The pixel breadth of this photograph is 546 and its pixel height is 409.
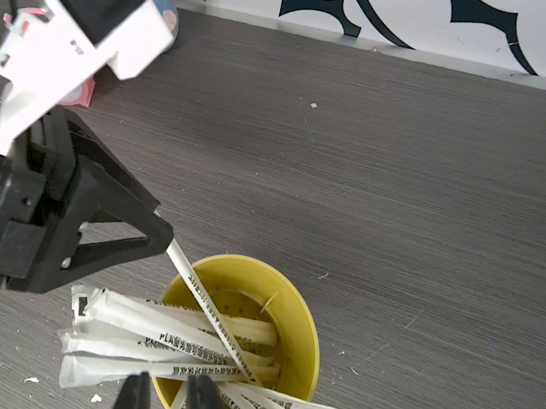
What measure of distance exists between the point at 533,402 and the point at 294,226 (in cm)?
25.1

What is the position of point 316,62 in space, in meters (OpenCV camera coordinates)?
(0.055, -0.184, 0.541)

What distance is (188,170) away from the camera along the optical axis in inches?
18.33

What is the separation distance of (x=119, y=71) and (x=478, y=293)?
0.43 m

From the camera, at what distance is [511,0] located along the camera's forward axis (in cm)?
49.0

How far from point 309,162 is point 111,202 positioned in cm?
34.4

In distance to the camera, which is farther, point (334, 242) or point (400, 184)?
point (400, 184)

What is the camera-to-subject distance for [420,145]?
510 millimetres

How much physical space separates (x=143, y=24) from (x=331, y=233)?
1.148 ft

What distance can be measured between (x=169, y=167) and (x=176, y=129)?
5.4cm

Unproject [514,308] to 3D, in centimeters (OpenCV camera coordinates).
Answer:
(22.7, 9.3, 45.3)

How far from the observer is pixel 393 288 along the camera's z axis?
445mm

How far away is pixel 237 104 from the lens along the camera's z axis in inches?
19.98

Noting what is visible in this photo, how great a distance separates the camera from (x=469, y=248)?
469mm

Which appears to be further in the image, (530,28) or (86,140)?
(530,28)

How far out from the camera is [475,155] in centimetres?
51.1

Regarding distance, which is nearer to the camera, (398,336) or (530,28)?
(398,336)

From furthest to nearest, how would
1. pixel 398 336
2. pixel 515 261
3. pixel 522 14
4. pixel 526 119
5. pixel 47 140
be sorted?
pixel 526 119 > pixel 522 14 > pixel 515 261 > pixel 398 336 > pixel 47 140

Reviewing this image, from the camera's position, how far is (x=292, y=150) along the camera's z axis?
0.49 m

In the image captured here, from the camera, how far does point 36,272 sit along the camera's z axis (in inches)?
6.09

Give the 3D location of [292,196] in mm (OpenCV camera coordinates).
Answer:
(19, -10, 469)

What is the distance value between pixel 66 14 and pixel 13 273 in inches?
4.18

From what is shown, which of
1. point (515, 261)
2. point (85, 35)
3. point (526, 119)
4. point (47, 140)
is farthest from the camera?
point (526, 119)
